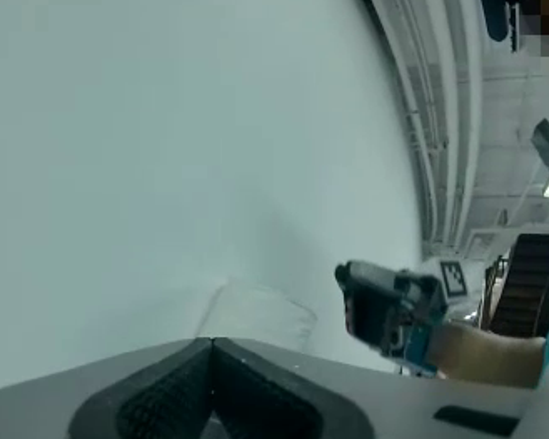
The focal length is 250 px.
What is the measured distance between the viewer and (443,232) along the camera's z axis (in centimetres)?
338.1

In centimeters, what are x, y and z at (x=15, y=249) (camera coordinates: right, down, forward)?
(-15.6, 1.9, 10.3)

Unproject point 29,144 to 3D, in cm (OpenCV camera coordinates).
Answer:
(-15.1, -5.0, 10.8)

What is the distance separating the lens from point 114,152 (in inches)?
6.29

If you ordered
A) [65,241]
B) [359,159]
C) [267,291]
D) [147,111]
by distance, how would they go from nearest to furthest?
1. [65,241]
2. [147,111]
3. [267,291]
4. [359,159]

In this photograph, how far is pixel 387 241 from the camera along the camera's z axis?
1.09 meters

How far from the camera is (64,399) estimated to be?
1.71 inches

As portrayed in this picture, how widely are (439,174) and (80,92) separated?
272.2 cm

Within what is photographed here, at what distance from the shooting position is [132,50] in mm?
166

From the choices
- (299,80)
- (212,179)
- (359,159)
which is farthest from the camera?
(359,159)

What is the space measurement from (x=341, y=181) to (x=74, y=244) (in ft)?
1.71

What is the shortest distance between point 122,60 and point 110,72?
17 millimetres

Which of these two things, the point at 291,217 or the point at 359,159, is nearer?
the point at 291,217

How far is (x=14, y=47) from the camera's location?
0.293ft

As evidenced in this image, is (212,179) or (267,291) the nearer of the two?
(212,179)

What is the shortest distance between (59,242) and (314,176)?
1.285ft

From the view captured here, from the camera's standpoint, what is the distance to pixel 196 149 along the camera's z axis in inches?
8.95

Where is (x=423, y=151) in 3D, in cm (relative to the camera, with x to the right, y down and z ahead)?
(115.3, -51.0, 186.8)

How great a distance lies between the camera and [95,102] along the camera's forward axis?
14.5 centimetres

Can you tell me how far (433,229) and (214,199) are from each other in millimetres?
3763

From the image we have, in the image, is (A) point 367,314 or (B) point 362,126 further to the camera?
(B) point 362,126

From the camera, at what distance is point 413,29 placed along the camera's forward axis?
113.0 centimetres

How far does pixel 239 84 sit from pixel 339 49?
0.50 metres
